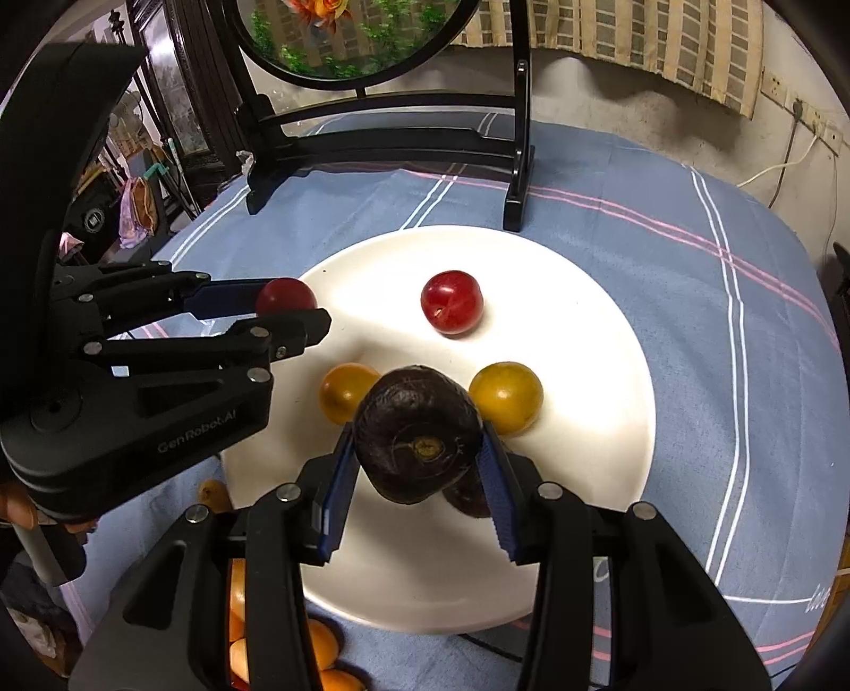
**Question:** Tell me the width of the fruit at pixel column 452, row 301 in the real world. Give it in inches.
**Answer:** Best guess: 1.5 in.

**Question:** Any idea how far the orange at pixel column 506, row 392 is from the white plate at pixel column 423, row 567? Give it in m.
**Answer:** I get 0.101 m.

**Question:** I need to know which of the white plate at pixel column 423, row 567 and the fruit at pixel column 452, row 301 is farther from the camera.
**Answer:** The fruit lies farther out.

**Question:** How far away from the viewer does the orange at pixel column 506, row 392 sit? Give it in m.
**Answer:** About 0.153 m from the camera.

